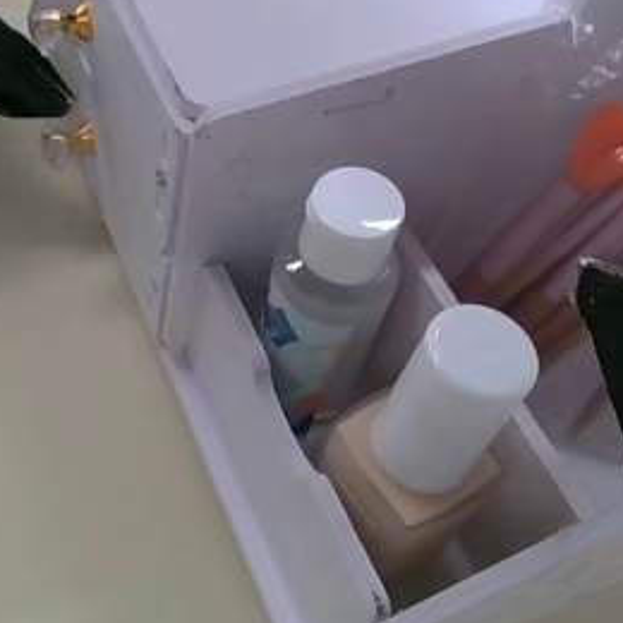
the white cap seen at (470, 370) camera distance: 0.194 m.
the white cap seen at (470, 370)_width: 0.023 m.
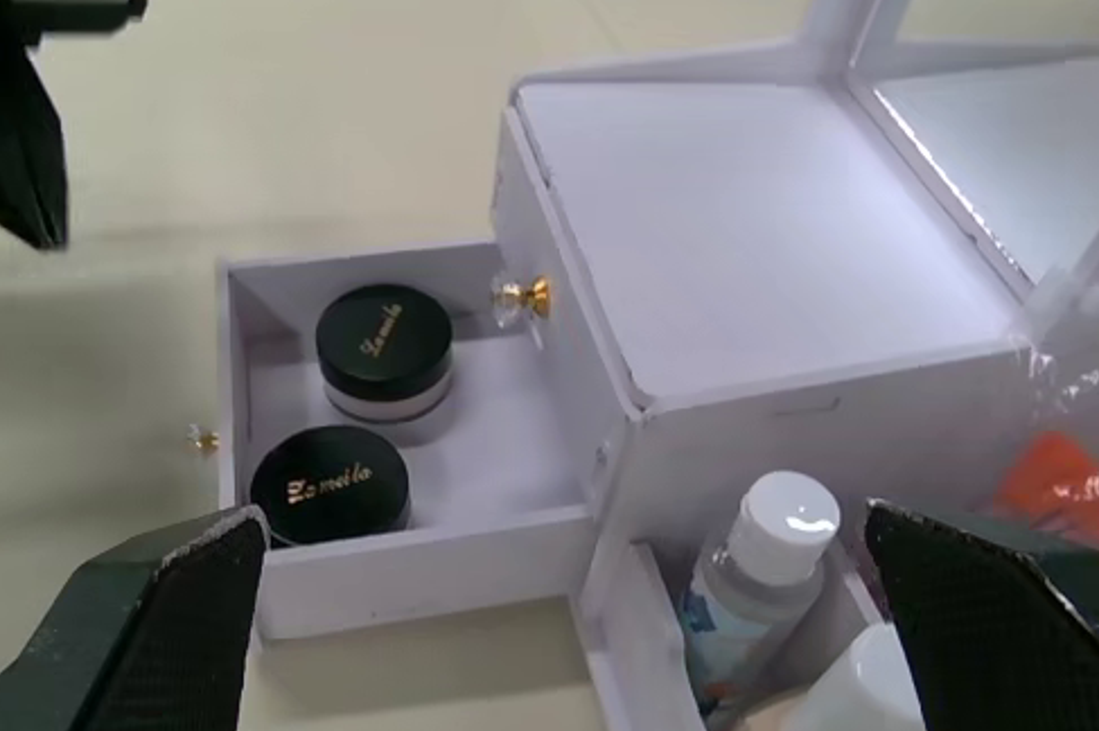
the drawer seen at (499, 535) camera distance: 0.278 m.
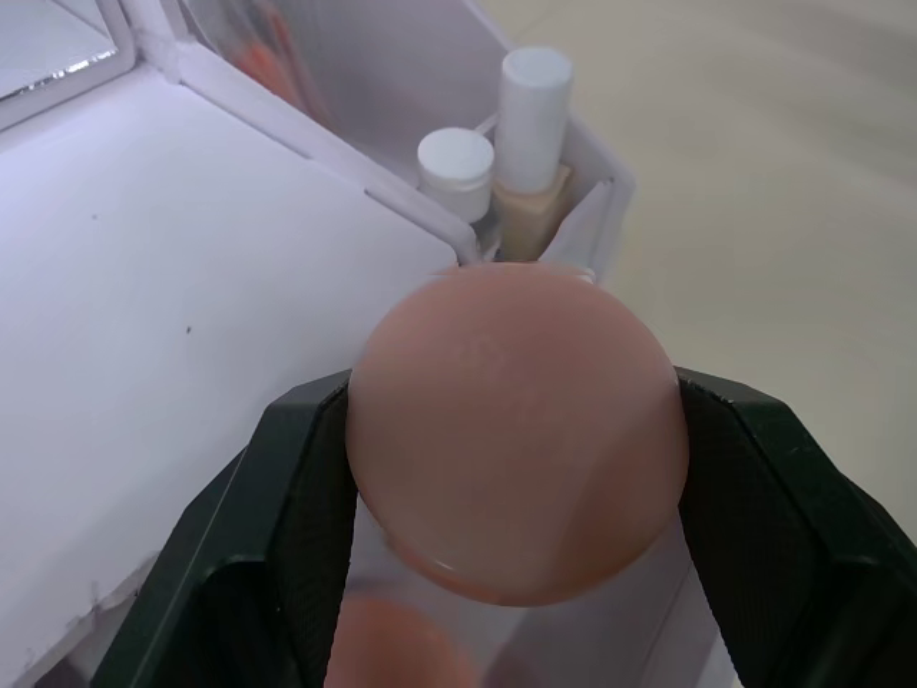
the round pink makeup sponge seen at (517, 433) camera distance: 0.078 m.
